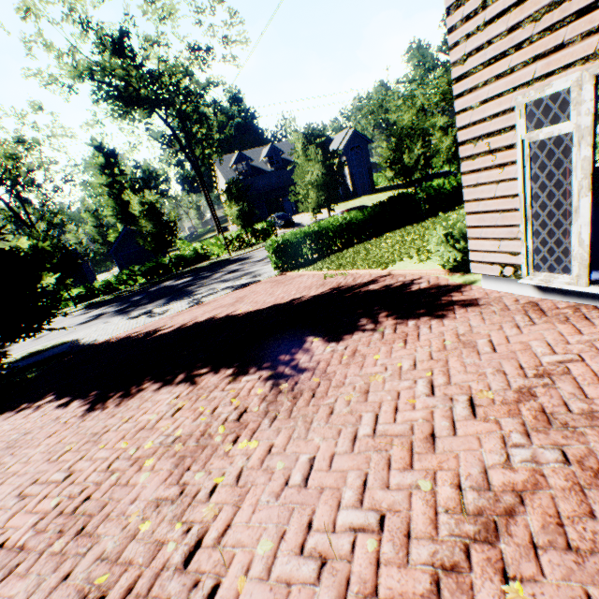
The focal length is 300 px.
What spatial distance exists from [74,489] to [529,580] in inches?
161

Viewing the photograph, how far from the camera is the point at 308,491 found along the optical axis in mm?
2398

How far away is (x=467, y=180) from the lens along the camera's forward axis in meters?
4.35

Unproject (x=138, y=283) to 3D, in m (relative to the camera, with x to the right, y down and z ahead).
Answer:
(-15.36, -1.56, 28.50)

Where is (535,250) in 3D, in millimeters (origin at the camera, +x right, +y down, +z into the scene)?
(3958, -823, 5016)

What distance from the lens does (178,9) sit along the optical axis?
21.2 metres

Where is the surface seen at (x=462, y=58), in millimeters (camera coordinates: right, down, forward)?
(2075, -3062, 3805)

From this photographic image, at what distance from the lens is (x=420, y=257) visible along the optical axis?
7.74 m

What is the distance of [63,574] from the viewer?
7.75ft

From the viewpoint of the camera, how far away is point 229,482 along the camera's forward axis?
2.73 metres

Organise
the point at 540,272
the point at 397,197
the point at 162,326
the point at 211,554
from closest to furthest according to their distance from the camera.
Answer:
the point at 211,554 < the point at 540,272 < the point at 162,326 < the point at 397,197

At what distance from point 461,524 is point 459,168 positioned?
49.0 metres

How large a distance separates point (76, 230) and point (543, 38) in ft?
279

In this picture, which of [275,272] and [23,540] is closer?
[23,540]

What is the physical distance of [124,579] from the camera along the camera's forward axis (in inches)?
85.7

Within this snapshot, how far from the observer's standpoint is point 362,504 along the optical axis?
217cm

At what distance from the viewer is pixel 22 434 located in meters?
5.19

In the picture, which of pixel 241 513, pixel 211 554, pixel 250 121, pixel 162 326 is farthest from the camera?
pixel 250 121

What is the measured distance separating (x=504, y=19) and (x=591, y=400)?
398cm

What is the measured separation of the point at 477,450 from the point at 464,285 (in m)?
3.66

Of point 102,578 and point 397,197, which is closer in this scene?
point 102,578

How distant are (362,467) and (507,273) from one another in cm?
358
